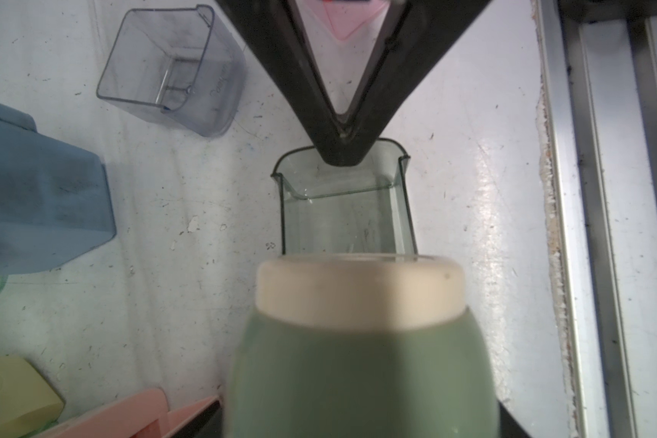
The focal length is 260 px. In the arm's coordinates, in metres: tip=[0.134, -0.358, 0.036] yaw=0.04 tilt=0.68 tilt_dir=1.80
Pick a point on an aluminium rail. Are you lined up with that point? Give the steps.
Aluminium rail: pixel (606, 218)
Spot straight below the gripper: (359, 337)
Gap right in the picture: about 0.111 m
Gap up in the picture: about 0.050 m
Picture right, in the arm's axes = (cos(yaw), sin(yaw)) = (cos(0.04), sin(0.04)) = (0.999, 0.040)
Picture up, in the arm's axes = (-sin(yaw), cos(yaw)) = (-0.040, 0.999)
Move = gap right * picture right + gap up * picture up = 0.111 * (0.999, 0.040) + 0.050 * (-0.040, 0.999) = (0.109, 0.054) m
New position = tip + move = (0.134, -0.358) + (0.109, 0.054) = (0.243, -0.304) m
Length of the move = sqrt(0.109^2 + 0.054^2) = 0.122 m
Lined up (within 0.02 m)? 0.122 >= 0.02, so no
